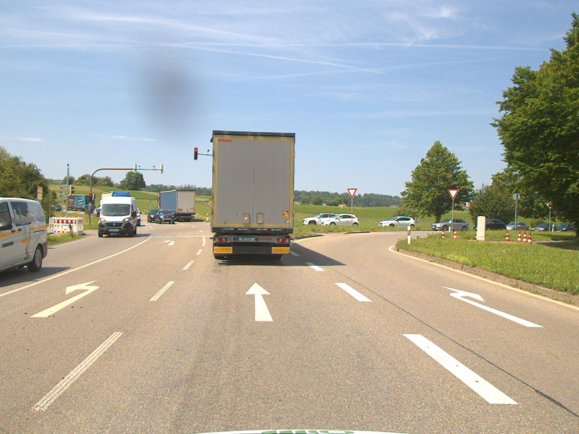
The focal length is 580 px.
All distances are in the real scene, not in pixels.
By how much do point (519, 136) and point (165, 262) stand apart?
2219cm

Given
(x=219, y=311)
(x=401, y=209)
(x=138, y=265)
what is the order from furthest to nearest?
(x=401, y=209) > (x=138, y=265) > (x=219, y=311)

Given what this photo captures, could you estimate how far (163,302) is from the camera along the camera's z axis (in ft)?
33.6

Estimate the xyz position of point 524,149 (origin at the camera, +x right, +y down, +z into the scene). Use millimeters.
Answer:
(14635, -3994, 36656)

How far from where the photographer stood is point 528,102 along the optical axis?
104 ft

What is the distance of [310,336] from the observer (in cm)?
770

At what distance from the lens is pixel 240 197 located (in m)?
17.5

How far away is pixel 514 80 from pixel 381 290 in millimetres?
24750

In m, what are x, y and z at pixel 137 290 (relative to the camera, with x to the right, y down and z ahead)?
(-3.07, 1.41, 11.71)

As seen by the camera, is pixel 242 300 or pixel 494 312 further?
pixel 242 300

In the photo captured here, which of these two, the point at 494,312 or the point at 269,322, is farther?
the point at 494,312

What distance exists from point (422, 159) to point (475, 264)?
61.8 metres

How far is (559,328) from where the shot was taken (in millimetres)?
8600

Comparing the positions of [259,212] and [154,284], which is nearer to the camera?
[154,284]

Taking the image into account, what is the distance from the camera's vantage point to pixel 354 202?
4687cm

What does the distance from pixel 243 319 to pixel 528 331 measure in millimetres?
4081

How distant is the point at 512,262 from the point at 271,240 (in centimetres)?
702

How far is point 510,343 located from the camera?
7.50 m

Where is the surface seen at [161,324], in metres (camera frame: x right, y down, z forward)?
(-1.78, 1.44, 8.15)

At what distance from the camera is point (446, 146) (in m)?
76.6

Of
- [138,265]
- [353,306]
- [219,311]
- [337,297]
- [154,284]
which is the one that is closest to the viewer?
[219,311]

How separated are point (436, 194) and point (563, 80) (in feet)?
142

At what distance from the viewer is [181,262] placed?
61.7 feet
